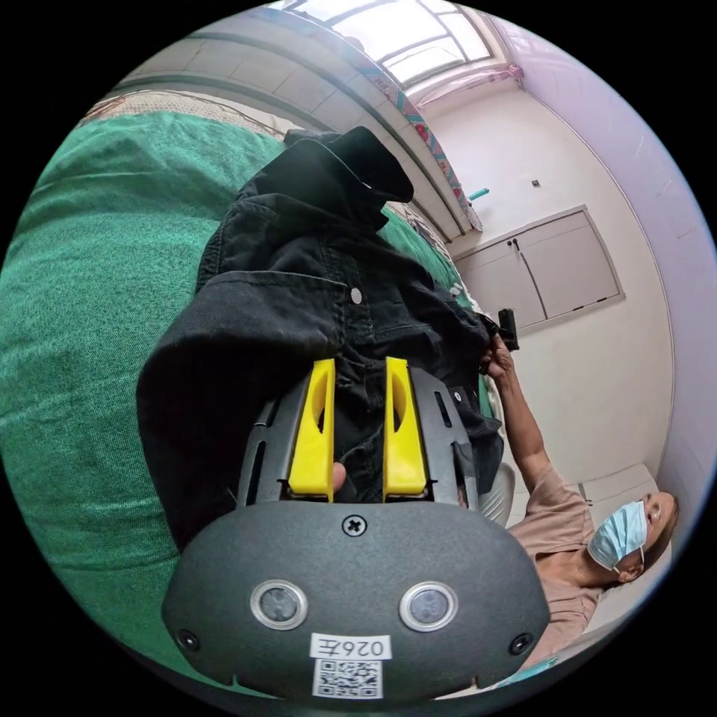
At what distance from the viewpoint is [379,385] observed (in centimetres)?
21.9

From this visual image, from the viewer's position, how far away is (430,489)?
0.06 meters

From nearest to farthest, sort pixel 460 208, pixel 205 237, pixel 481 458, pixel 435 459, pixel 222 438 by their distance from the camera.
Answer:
pixel 435 459 < pixel 222 438 < pixel 205 237 < pixel 481 458 < pixel 460 208

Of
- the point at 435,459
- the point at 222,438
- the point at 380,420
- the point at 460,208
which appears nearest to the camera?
the point at 435,459

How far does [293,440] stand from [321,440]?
11 mm

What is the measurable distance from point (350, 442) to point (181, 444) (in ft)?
0.40

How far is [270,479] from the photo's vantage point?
0.203 feet

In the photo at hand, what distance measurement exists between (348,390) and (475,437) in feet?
1.14

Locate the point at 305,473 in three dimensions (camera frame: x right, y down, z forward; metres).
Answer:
(-0.019, 0.037, 0.066)

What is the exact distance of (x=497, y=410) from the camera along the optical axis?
74.7cm

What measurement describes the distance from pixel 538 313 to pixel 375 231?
8.059 feet

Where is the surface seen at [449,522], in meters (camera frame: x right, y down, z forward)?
(0.024, 0.043, 0.045)

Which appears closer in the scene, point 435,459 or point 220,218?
point 435,459

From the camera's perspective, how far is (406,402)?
3.61 inches

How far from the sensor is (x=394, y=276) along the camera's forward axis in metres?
0.32

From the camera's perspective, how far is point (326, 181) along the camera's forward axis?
0.603 feet

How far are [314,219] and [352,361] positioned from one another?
0.522 ft

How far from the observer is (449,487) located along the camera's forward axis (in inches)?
2.39

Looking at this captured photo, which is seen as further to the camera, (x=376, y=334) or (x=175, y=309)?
(x=376, y=334)

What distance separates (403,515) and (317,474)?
0.105 feet

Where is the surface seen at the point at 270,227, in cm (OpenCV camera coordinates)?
(-7.9, -12.0, 15.0)

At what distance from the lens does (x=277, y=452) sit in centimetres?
7.0
